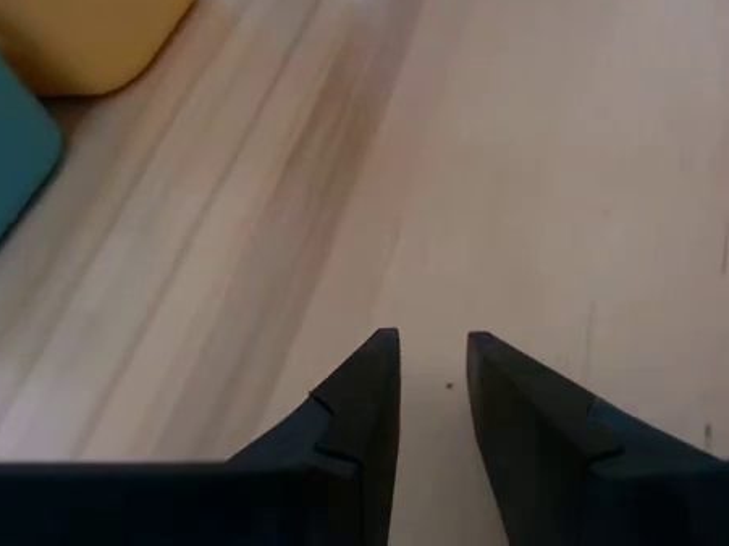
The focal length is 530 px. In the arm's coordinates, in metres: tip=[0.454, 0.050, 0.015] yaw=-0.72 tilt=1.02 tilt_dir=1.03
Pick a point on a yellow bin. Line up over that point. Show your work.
Yellow bin: at (80, 20)
Spot straight below the gripper: (441, 372)
Error right in the picture ≈ -0.124 m
Error up in the picture ≈ 0.146 m
Picture right, in the arm's axes = (cos(yaw), sin(yaw)) = (cos(-0.72), sin(-0.72)) = (0.752, -0.659)
Picture up, in the arm's axes = (-sin(yaw), cos(yaw)) = (0.659, 0.752)
Move = error right * picture right + error up * picture up = -0.124 * (0.752, -0.659) + 0.146 * (0.659, 0.752) = (0.003, 0.192) m
Goal = tip + move = (0.454, 0.050) + (0.003, 0.192) = (0.457, 0.242) m
Length of the move = sqrt(0.003^2 + 0.192^2) = 0.192 m
Lined up already (within 0.02 m)? 0.192 >= 0.02, so no
